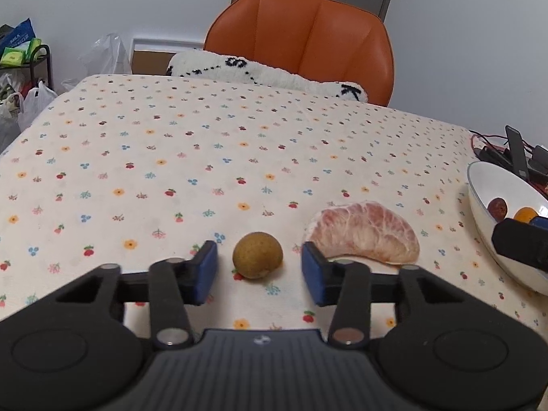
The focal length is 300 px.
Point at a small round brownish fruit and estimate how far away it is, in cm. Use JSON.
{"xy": [258, 255], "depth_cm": 15.5}
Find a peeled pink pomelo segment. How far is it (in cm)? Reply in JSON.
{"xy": [366, 234], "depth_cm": 19.4}
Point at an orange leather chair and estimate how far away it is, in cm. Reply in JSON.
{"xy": [305, 41], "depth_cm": 73.9}
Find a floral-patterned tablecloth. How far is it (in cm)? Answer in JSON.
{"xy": [184, 158], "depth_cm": 24.6}
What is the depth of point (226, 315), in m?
0.142
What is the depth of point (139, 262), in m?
0.155
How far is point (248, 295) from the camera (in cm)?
15.5
